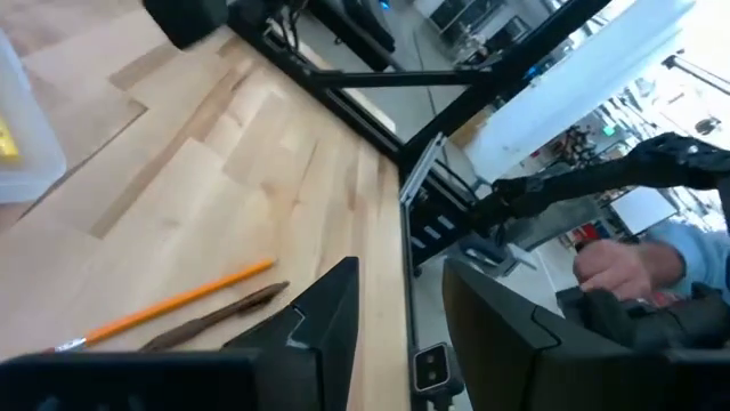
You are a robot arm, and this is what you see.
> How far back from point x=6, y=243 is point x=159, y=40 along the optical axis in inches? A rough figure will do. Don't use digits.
Eight inches
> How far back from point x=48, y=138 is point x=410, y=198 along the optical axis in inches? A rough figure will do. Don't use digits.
Seventeen inches
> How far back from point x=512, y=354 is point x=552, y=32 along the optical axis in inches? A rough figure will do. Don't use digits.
Twenty inches
